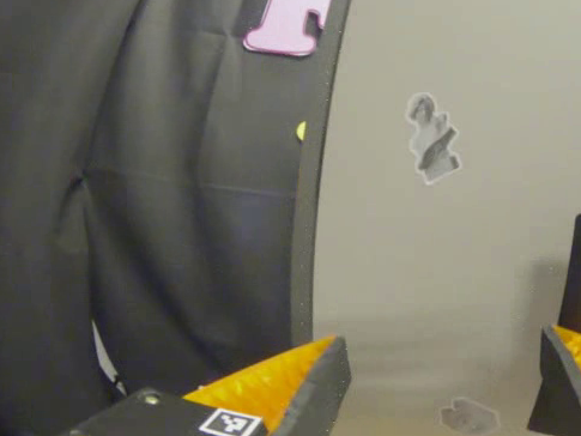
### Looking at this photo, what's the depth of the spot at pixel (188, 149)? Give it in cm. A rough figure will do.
86 cm

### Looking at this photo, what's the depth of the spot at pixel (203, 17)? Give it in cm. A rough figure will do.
85 cm

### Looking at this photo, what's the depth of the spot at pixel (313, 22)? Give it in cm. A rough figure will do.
84 cm

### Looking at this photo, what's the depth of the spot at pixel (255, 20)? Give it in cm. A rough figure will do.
85 cm

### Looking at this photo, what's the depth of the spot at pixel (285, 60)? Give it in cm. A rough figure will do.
85 cm

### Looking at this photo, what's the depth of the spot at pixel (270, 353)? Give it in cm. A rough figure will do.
87 cm

